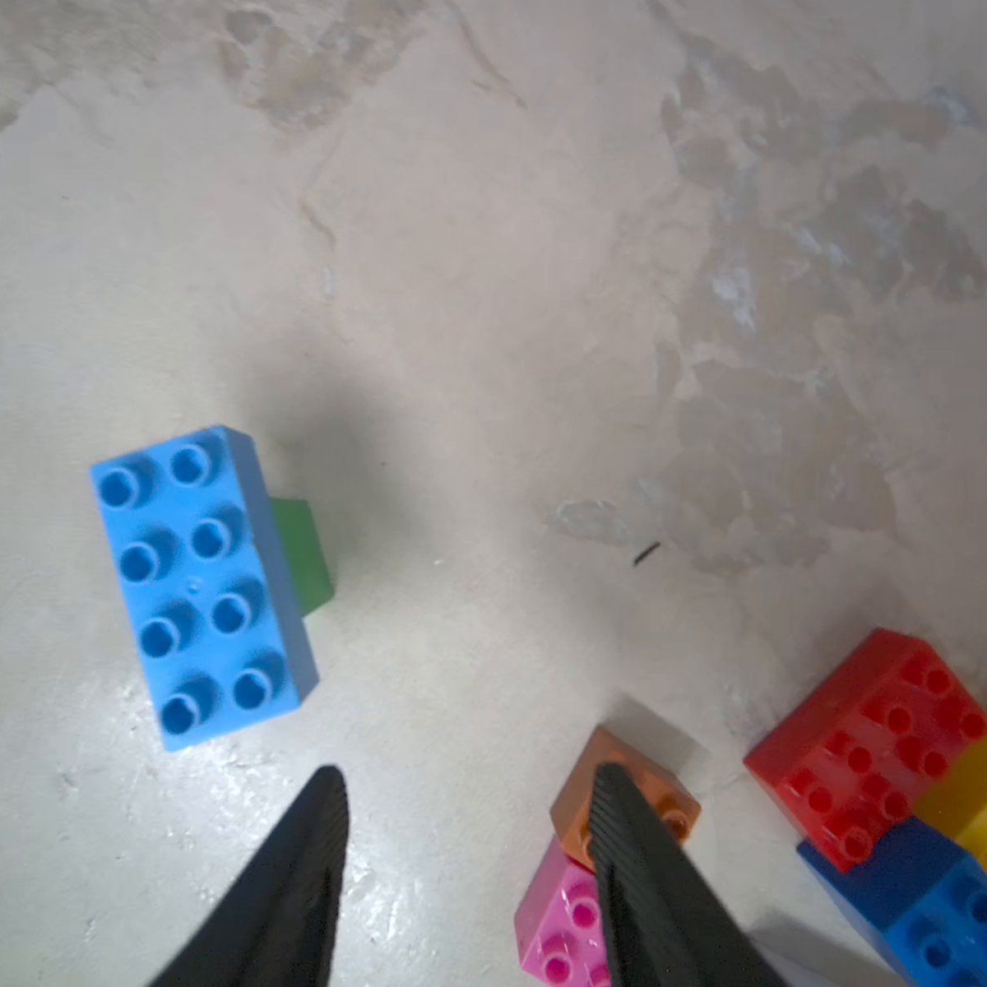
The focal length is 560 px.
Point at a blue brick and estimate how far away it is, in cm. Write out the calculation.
Pixel: (919, 899)
Edge pixels: (873, 945), (977, 864)
Apparent size = sqrt((977 - 873)^2 + (945 - 864)^2) = 132 px
True size: about 3.5 cm
Depth = focal length * true size / apparent size = 560 * 3.5 / 132 = 14.8 cm
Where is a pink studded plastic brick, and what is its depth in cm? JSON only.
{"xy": [557, 916], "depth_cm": 16.5}
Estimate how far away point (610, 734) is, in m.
0.187
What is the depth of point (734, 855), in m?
0.187
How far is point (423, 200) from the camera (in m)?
0.193
